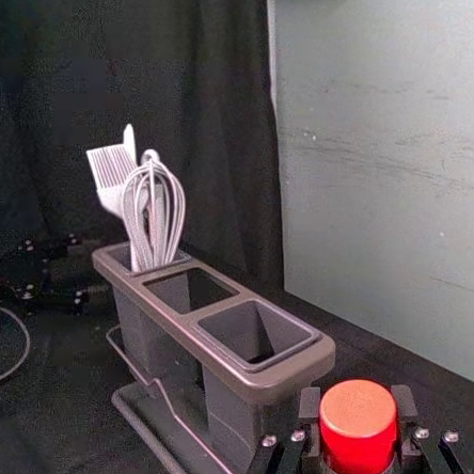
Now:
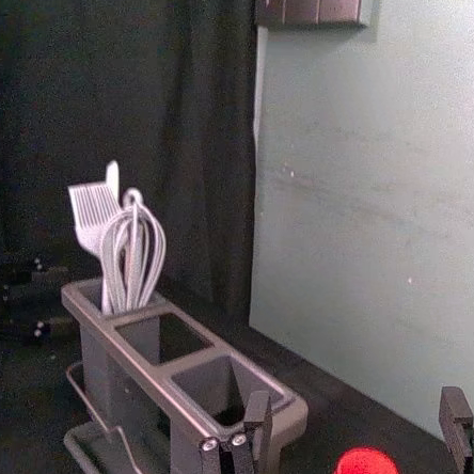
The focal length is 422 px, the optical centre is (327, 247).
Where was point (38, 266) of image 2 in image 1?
[73, 240]
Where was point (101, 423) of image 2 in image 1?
[143, 379]
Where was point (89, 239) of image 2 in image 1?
[111, 201]
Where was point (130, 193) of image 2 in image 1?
[147, 153]
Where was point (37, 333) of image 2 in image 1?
[77, 301]
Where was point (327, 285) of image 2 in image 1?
[358, 247]
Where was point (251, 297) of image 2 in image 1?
[284, 266]
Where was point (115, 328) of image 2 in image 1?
[143, 283]
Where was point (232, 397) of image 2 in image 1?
[261, 343]
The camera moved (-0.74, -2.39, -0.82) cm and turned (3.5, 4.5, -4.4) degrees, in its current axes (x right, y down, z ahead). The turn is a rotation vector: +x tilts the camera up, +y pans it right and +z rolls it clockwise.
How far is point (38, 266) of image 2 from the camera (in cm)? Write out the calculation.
Same point in image 1: (73, 240)
Lens distortion: small
With the camera's turn undone = (73, 240) rotated by (-3.5, -4.5, 4.4) degrees = (26, 244)
Shift in y = 244 − 266 = -22 px
Pixels from centre = 244 − 247 = -3 px
Depth = (focal length × move down − pixels from centre × move ahead) / shift = (422 × (-2.39) − (-3) × (-0.82)) / (-22) = (-1008.58 − 2.46) / (-22) = -1011.04 / (-22) = 46.0 cm
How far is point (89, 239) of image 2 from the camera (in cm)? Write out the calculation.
Same point in image 1: (111, 201)
Lens distortion: small
With the camera's turn undone = (111, 201) rotated by (-3.5, -4.5, 4.4) degrees = (72, 207)
Shift in y = 207 − 239 = -32 px
Pixels from centre = 207 − 247 = -40 px
Depth = (focal length × move down − pixels from centre × move ahead) / shift = (422 × (-2.39) − (-40) × (-0.82)) / (-32) = (-1008.58 − 32.8) / (-32) = -1041.38 / (-32) = 32.5 cm
